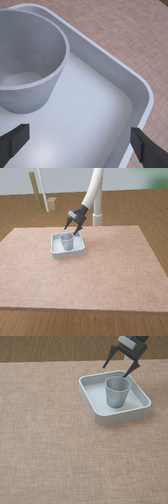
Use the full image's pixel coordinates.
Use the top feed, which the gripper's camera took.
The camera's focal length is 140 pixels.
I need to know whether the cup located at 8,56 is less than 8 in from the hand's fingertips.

Yes.

